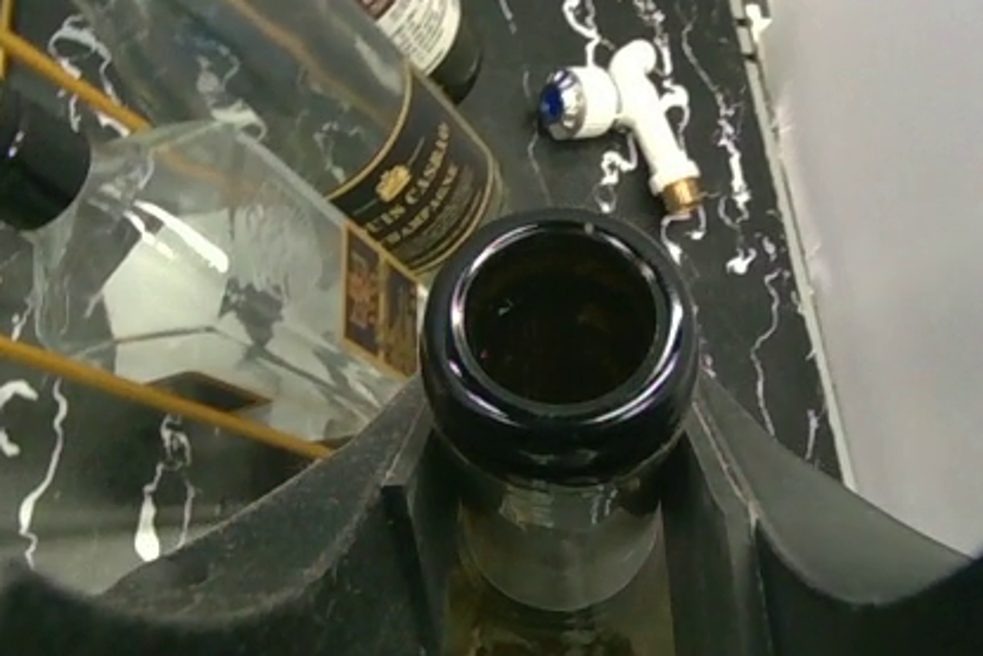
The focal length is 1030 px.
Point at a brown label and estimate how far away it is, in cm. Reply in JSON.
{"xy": [418, 197], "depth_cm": 39.9}
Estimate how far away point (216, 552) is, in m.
0.082
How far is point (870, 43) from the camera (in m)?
0.618
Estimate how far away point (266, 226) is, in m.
0.292
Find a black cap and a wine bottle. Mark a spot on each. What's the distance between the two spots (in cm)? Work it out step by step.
Black cap: pixel (557, 320), depth: about 12.8 cm
Wine bottle: pixel (216, 287), depth: about 27.6 cm
Difference across the image: about 9.5 cm
Depth difference = 27.6 - 12.8 = 14.8 cm
Distance = sqrt(difference across the image^2 + depth difference^2) = sqrt(9.5^2 + 14.8^2) = 17.6 cm
